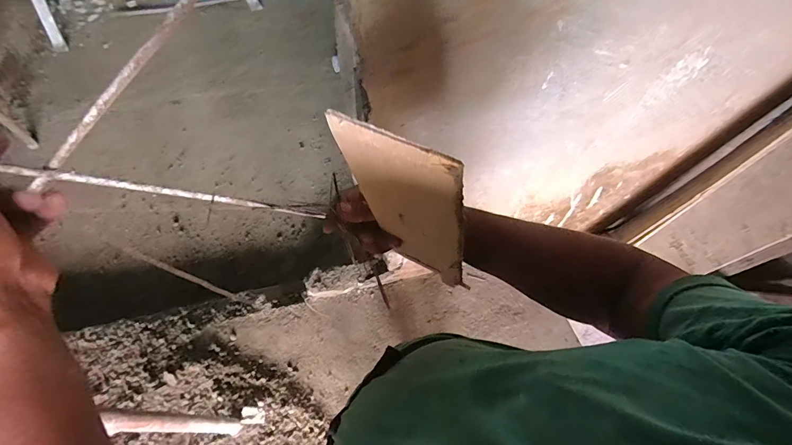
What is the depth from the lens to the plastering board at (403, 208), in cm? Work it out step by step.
Edges: (327, 110), (463, 285)
True span across the view ≈ 20.8 cm
Span in pixels = √((463 - 327)² + (285 - 110)²) = 222 px
Focal length ≈ 370 px
Depth = focal length × true span / span in pixels = 370 × 20.8 / 222 = 34.7 cm
